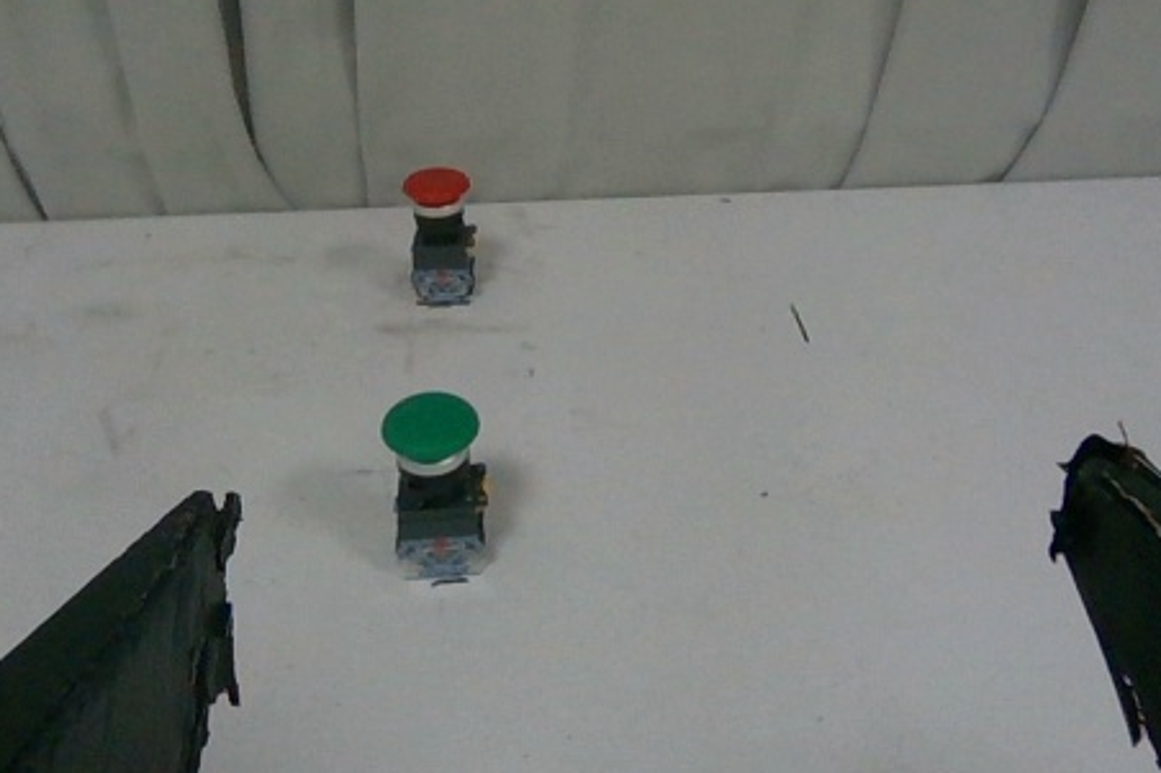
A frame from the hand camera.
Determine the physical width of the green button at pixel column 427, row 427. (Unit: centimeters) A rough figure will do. 4cm
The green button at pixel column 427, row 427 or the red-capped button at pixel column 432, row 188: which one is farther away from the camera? the red-capped button
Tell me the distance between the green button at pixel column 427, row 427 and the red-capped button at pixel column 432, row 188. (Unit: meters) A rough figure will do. 0.20m
